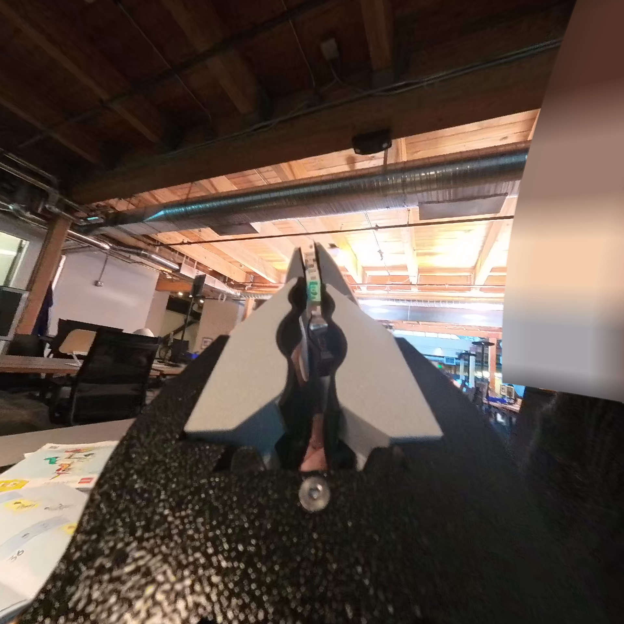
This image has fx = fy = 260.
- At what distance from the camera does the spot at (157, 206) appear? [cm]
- Looks like 365.8 cm.
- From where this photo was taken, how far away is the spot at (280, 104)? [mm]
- Roughly 2522 mm.
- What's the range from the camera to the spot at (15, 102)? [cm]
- Maybe 277.6 cm.
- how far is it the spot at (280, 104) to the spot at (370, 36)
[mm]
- Close to 1091 mm.
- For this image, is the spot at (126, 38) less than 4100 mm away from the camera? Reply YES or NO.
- YES
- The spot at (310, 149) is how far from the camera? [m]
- Approximately 2.404 m.
